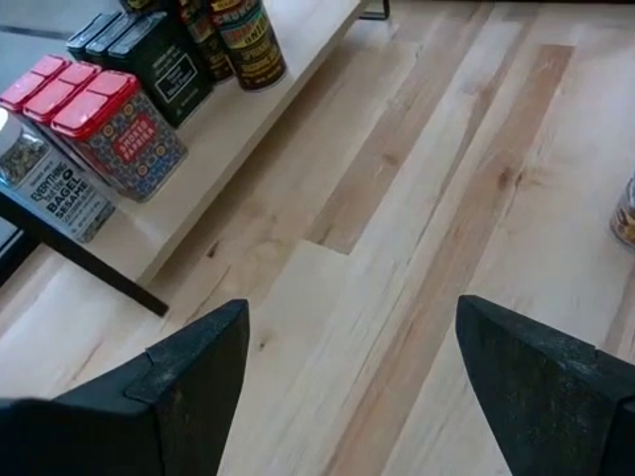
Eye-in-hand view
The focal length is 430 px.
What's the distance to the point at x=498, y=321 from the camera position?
87 millimetres
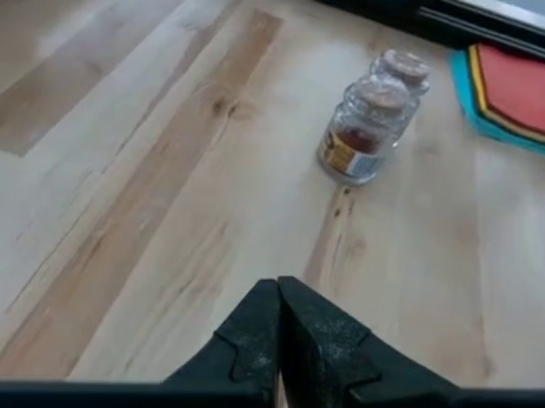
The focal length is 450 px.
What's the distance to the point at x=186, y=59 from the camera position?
341 millimetres
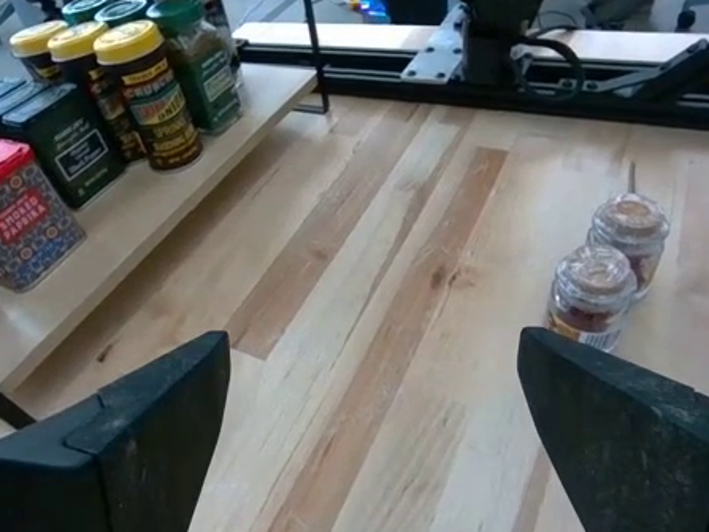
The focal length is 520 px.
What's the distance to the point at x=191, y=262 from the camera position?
409 millimetres
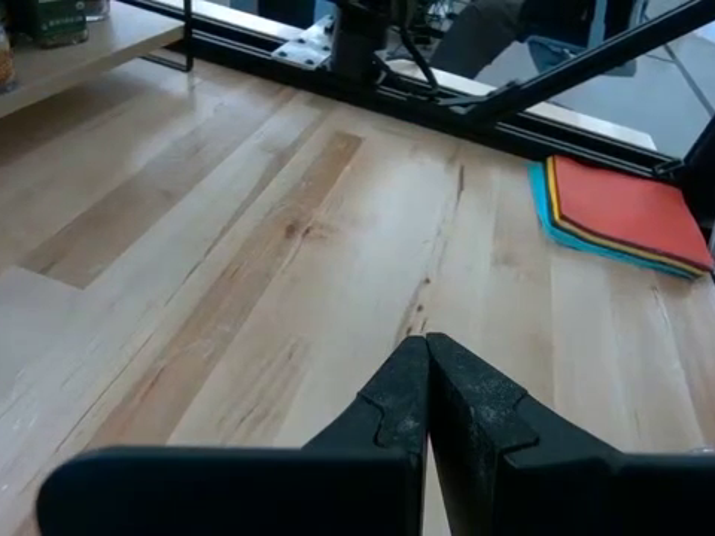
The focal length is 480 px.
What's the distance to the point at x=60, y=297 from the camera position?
263 millimetres
